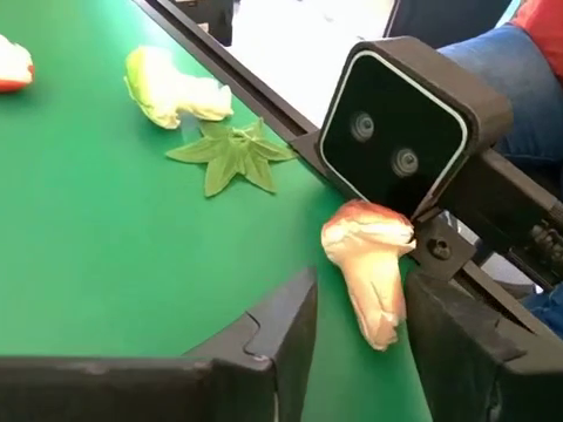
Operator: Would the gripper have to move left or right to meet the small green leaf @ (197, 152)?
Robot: left
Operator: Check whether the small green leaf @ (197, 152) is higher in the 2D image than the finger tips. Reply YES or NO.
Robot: YES
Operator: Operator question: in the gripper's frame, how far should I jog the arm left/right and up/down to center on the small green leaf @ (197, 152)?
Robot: left by 58 millimetres and up by 30 millimetres
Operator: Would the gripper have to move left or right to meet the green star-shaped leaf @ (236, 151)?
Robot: left
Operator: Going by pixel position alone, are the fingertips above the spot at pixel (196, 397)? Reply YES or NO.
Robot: YES
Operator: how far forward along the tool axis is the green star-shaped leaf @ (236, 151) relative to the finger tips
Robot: 41 millimetres
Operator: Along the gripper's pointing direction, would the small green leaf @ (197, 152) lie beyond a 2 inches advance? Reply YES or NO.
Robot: NO
